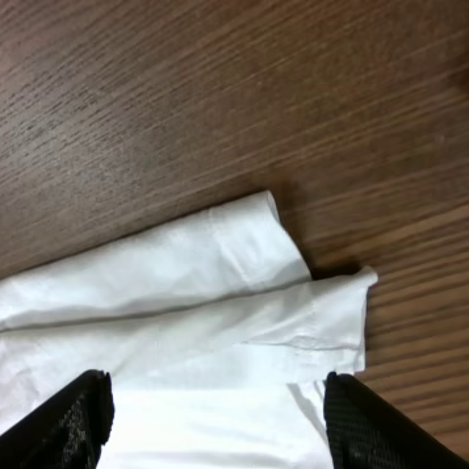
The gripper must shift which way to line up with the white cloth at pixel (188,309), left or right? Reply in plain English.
The answer is left.

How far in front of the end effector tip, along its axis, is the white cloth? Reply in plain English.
About 0.095 m, forward only.

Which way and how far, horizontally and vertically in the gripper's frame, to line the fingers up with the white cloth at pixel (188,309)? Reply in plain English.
Go 0.014 m left and 0.043 m down.

